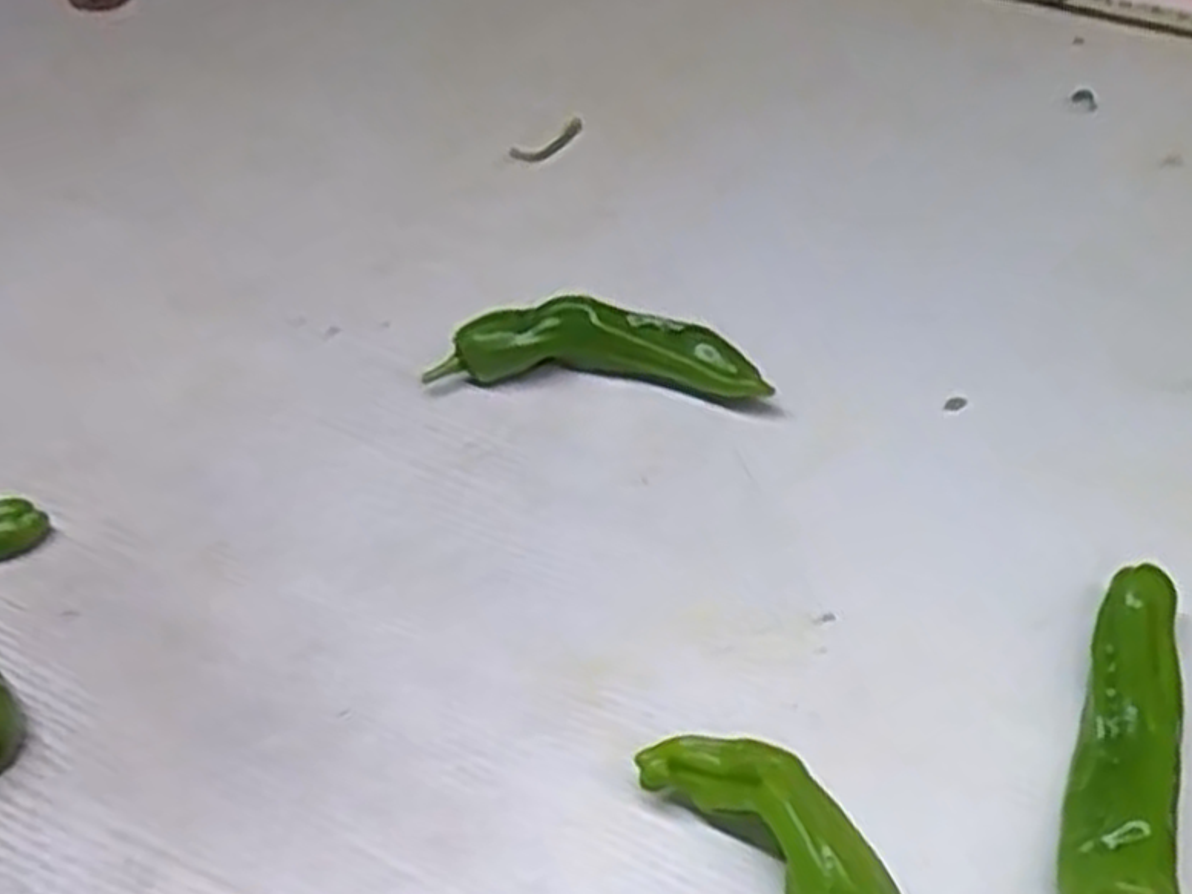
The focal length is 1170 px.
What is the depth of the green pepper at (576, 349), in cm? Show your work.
Endpoints: (424, 373), (770, 397)
Real size: about 16.8 cm
Size in the image = sqrt((770 - 424)^2 + (397 - 373)^2) = 347 px
Depth = focal length * real size / size in the image = 1170 * 16.8 / 347 = 56.6 cm
